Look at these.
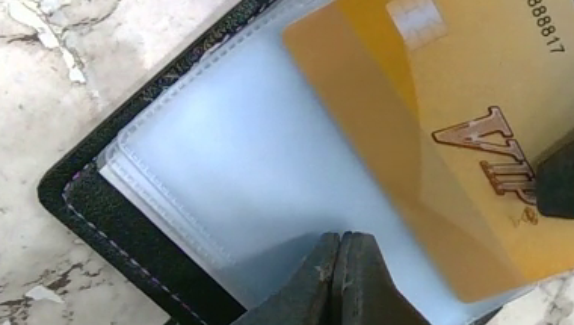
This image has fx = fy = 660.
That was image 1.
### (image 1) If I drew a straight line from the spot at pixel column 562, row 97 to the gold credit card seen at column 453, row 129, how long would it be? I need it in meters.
0.023 m

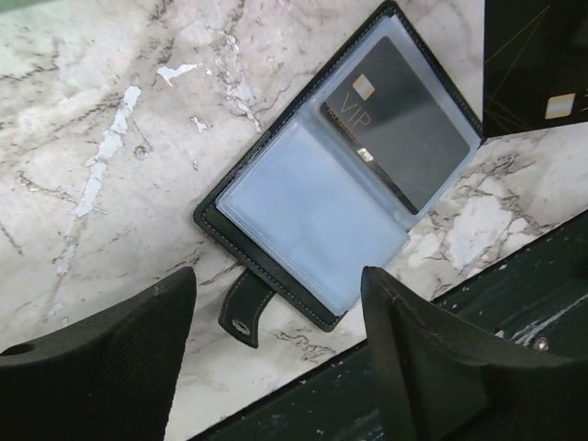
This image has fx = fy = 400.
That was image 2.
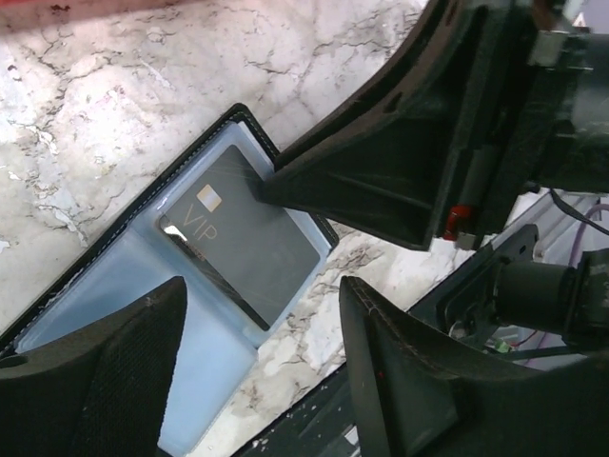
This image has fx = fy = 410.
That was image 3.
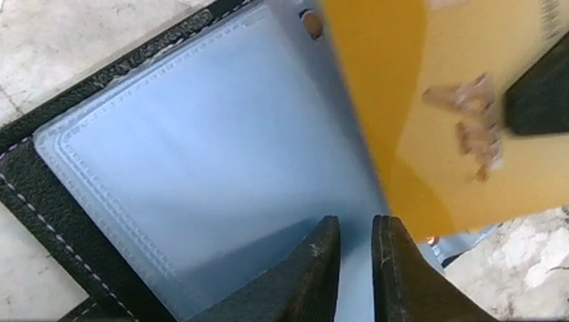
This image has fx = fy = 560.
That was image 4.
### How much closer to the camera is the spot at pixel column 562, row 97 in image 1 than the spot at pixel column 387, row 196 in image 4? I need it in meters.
0.022 m

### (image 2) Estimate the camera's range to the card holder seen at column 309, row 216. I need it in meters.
0.211 m

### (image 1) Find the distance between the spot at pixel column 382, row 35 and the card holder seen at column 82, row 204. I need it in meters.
0.069 m

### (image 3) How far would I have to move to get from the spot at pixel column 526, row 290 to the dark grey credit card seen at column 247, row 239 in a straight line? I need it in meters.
0.286 m

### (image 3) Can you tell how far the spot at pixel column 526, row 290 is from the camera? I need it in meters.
0.373 m

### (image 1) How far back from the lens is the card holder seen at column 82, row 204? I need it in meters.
0.138 m

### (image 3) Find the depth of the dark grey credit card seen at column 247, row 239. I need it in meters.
0.204 m

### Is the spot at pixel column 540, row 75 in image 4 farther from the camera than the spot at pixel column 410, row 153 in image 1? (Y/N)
N

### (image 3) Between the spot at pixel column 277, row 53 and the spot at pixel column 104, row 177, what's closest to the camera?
the spot at pixel column 104, row 177

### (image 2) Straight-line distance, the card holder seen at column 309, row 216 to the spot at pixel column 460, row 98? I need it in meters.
0.118 m

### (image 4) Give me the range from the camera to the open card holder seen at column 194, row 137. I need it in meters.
0.133 m

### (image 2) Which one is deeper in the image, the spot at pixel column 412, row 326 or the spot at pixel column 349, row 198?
the spot at pixel column 349, row 198

